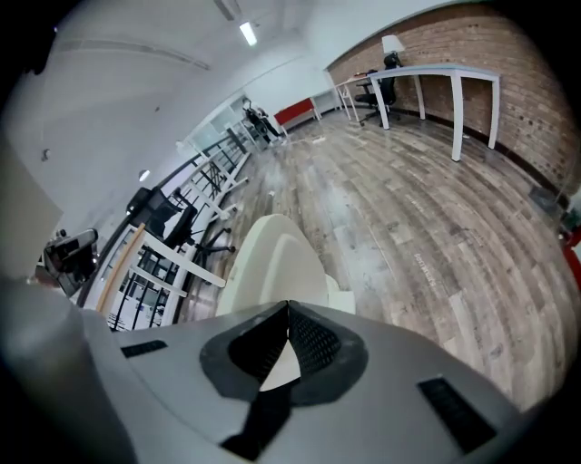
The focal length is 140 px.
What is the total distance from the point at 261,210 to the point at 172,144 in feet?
15.892

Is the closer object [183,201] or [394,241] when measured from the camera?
[394,241]

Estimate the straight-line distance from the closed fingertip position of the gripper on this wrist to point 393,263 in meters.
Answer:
0.695

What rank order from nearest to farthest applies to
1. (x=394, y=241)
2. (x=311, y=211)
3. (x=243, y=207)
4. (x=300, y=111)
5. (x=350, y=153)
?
(x=394, y=241)
(x=311, y=211)
(x=350, y=153)
(x=243, y=207)
(x=300, y=111)

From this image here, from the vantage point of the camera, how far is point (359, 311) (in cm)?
52.4

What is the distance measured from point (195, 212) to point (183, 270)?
34.81 inches

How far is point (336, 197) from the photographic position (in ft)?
3.397

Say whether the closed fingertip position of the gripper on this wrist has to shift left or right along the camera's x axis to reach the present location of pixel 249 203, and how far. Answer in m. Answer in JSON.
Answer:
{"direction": "left", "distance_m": 0.527}

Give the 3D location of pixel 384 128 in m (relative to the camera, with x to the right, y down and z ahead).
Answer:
(1.301, -1.457, 1.353)

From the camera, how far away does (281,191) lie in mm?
1526

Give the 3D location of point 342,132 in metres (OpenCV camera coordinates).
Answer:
(0.890, -1.693, 1.866)

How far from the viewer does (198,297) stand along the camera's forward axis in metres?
1.136

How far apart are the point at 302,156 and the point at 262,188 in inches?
31.83

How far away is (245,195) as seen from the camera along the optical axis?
6.753ft

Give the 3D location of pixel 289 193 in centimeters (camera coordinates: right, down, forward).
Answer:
(0.5, -44.5, 142.2)

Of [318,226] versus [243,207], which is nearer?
[318,226]

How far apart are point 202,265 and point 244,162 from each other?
3888 millimetres

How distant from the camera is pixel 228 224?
1.728 m

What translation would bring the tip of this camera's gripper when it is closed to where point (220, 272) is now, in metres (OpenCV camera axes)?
(-0.641, 0.299, 1.091)

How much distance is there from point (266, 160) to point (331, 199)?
2.394m

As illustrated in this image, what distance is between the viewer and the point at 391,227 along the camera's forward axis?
667 mm

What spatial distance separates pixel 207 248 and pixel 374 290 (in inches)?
55.63

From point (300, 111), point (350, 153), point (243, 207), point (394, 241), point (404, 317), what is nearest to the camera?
point (404, 317)

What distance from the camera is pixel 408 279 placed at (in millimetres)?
485

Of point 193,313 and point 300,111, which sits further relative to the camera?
point 300,111

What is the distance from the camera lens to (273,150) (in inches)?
124.39

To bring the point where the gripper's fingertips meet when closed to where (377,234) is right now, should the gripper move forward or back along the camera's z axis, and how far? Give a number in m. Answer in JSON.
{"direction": "forward", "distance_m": 0.587}
